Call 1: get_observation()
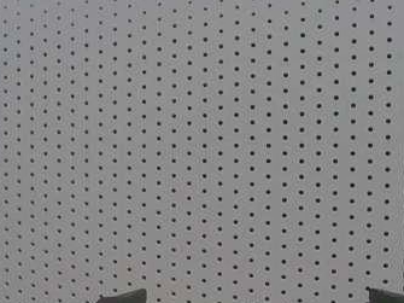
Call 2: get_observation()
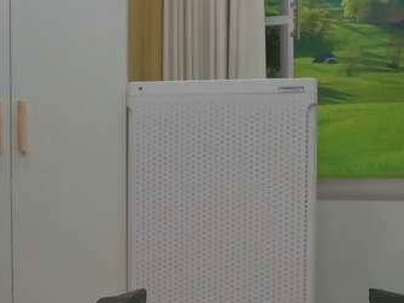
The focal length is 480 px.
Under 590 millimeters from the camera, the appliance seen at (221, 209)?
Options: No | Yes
No
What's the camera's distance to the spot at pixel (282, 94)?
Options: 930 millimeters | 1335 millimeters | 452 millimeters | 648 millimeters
1335 millimeters
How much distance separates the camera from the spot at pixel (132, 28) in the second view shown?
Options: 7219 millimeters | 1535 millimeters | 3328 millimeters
1535 millimeters
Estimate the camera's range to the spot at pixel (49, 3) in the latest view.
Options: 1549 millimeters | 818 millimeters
1549 millimeters
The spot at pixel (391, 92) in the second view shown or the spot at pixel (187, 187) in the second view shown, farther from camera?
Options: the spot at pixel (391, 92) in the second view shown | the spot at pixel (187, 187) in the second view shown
the spot at pixel (391, 92) in the second view shown
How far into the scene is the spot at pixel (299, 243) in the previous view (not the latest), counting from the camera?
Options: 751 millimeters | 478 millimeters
478 millimeters
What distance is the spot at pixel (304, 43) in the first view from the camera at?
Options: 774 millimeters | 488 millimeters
488 millimeters
